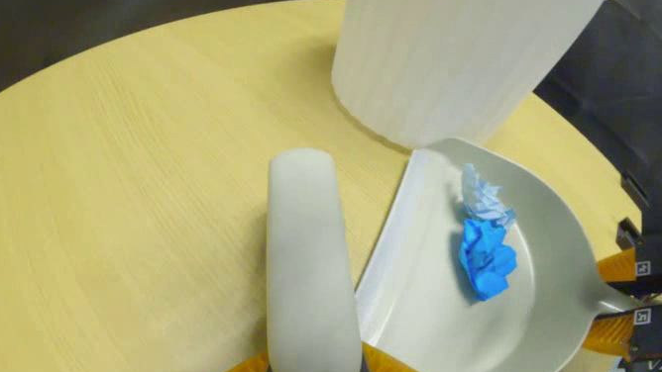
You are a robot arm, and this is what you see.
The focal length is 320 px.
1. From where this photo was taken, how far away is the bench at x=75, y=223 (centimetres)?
~18.5 cm
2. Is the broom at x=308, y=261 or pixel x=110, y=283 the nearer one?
The broom at x=308, y=261
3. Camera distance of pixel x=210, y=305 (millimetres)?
~182 mm
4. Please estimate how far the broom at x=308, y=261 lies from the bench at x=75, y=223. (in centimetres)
~20.1 cm
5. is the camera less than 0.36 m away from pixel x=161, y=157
Yep
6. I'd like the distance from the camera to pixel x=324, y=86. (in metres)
~0.348 m
